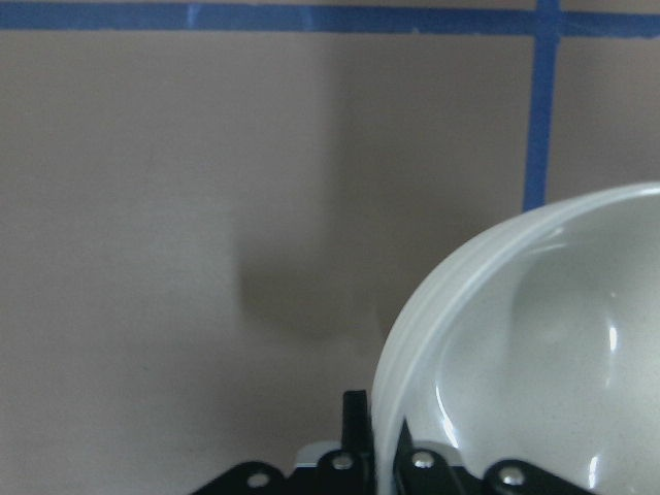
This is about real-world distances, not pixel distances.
**how far is it pixel column 92, row 309 to pixel column 630, row 338
Answer in a sentence.**
Pixel column 92, row 309 and pixel column 630, row 338 are 21 centimeters apart.

**what is distance between pixel column 48, row 236 and pixel column 572, row 87
Answer in a sentence.**
Taking depth into account, pixel column 48, row 236 and pixel column 572, row 87 are 22 centimeters apart.

**how far away is pixel column 493, row 145 from the camera in this shot
Answer in a sentence.**
The scene depth at pixel column 493, row 145 is 20 centimeters.

